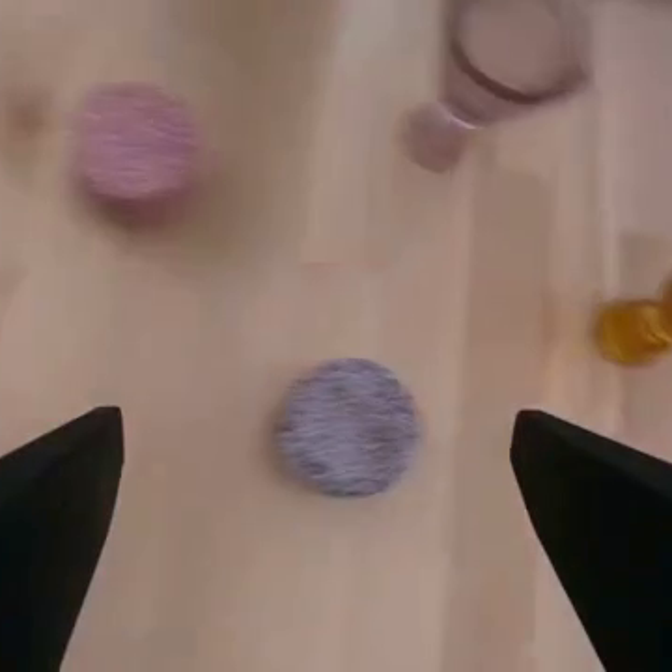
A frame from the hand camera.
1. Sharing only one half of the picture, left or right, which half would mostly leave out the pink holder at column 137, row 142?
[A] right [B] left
[A] right
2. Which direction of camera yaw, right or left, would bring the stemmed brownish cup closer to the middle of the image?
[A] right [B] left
[A] right
